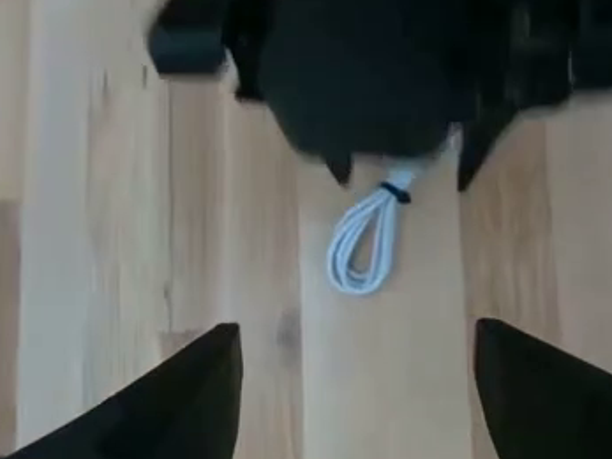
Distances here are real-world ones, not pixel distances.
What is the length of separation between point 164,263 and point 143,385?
26.7 cm

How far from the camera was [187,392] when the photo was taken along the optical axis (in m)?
0.075

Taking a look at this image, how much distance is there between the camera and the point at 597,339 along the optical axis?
29.1 cm

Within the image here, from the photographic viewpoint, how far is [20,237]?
0.358m

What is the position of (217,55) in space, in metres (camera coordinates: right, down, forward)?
(-0.033, -0.064, 0.213)

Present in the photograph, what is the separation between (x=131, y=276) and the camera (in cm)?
34.1

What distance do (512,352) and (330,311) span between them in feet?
0.755

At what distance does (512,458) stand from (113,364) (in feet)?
0.953

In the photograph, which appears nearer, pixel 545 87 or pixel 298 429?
pixel 545 87

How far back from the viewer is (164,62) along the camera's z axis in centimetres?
22.1

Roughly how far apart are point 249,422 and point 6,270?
0.182m

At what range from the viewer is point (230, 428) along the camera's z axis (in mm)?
93

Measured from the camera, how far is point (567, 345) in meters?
0.293

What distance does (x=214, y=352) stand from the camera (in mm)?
89

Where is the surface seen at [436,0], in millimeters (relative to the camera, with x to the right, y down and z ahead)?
(34, -60, 152)

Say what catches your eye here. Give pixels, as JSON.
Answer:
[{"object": "cable", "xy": [364, 246]}]

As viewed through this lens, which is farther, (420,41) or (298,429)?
(298,429)

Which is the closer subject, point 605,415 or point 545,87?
point 605,415
